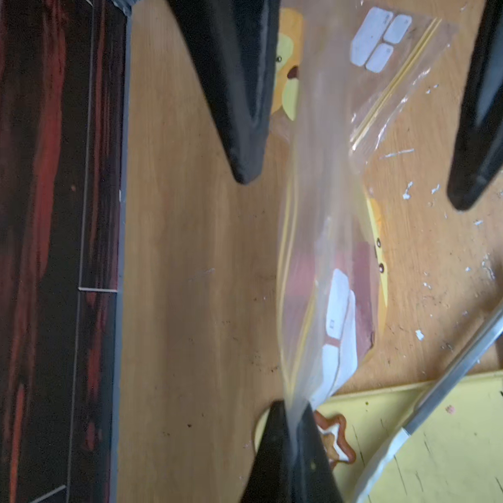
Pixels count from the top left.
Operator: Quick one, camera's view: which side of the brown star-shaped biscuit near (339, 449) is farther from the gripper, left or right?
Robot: right
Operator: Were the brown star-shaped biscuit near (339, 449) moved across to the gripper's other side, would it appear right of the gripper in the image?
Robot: no
